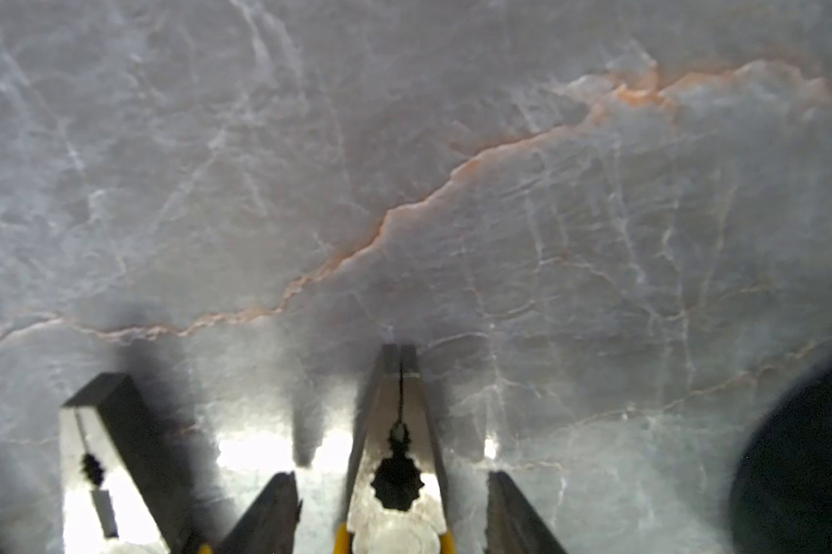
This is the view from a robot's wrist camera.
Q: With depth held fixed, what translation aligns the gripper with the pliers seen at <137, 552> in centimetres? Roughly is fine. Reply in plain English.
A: 6cm left and 1cm down.
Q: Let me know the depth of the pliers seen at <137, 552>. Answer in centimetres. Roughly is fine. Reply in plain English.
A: It's 9cm away.
